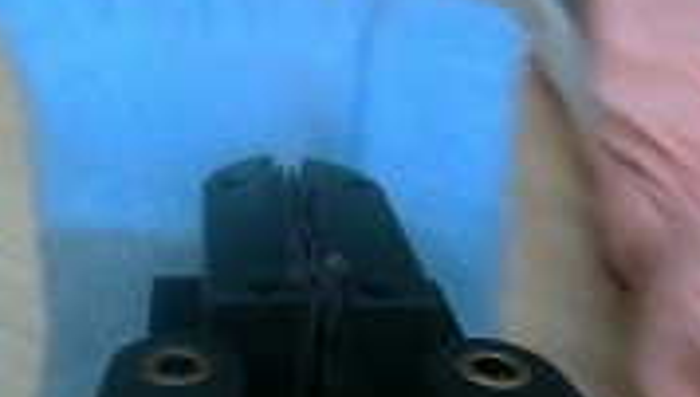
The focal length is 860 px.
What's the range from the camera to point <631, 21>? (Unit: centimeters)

21.8 cm

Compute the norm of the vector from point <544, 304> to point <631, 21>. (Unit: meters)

0.071 m

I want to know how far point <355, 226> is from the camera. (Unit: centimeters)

9.2 cm

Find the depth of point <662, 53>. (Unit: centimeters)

21.5 cm

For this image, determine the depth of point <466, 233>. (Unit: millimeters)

145 mm

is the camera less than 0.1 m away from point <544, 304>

nope

